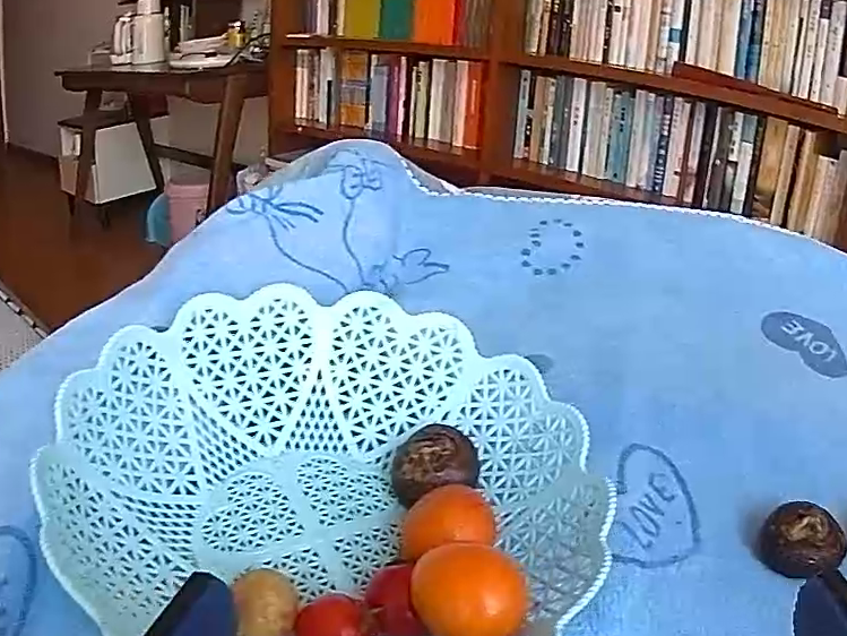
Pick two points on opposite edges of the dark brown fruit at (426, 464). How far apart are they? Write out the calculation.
True size ≈ 4.0 cm
Edges: (389, 476), (476, 448)
Size in pixels = √((476 - 389)² + (476 - 448)²) = 91 px
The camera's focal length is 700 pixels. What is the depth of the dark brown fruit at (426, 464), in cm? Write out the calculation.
Depth = focal length × true size / size in pixels = 700 × 4.0 / 91 = 30.8 cm
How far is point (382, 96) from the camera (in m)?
1.72
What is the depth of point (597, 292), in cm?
49.6
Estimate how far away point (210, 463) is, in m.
0.29
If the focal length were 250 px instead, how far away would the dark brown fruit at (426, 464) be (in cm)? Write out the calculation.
Depth = focal length × true size / size in pixels = 250 × 4.0 / 91 = 11.0 cm
